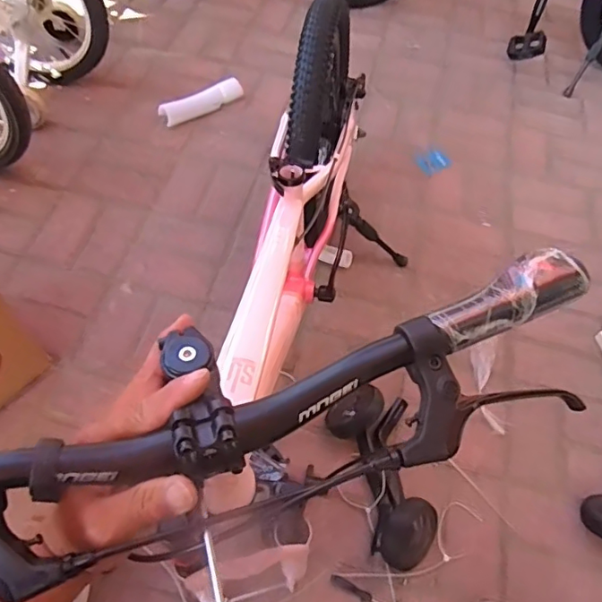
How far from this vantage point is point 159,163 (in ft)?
3.99

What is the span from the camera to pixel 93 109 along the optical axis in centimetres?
129.8

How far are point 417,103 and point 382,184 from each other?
29.0 centimetres

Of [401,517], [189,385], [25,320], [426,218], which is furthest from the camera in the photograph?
[426,218]

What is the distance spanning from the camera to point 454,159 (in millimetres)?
1335

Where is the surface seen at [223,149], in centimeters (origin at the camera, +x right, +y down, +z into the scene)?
(-18.6, -36.3, 130.2)

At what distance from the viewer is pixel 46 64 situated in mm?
1321

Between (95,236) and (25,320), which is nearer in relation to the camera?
(25,320)

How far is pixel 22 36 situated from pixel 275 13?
2.342 ft

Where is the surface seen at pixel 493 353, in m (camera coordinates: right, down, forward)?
(0.369, 0.101, 1.061)

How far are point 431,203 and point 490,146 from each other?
0.837 feet

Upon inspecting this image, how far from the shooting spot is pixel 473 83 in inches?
58.74

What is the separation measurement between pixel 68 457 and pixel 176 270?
84.1 cm

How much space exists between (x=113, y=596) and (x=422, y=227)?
3.036ft

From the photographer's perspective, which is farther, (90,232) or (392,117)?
(392,117)

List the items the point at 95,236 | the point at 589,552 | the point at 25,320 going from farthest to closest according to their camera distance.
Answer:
the point at 95,236, the point at 25,320, the point at 589,552

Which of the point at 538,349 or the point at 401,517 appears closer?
the point at 401,517

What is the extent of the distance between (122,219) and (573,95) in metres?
1.23

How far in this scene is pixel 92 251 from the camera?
1109 millimetres

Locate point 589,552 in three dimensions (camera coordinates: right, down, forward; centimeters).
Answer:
(46.5, 40.7, 89.2)

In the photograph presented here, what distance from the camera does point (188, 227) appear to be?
3.791ft

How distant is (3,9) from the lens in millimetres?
1150

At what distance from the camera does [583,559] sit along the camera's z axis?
88.5 centimetres
